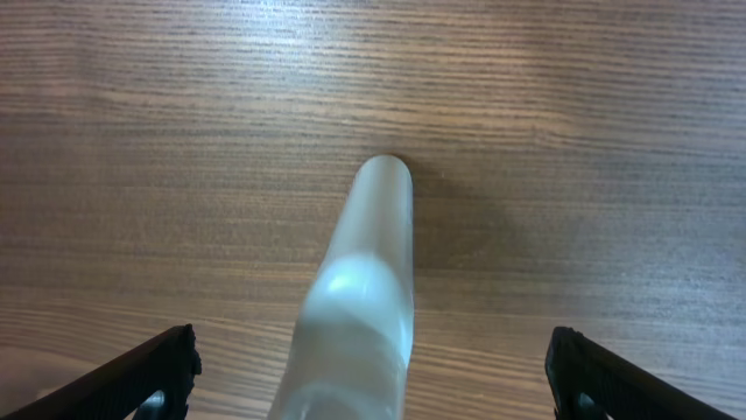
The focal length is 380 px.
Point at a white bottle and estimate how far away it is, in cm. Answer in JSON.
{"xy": [343, 384], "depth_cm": 7.7}
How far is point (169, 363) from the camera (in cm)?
8.3
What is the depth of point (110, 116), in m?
0.185
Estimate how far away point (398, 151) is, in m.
0.173
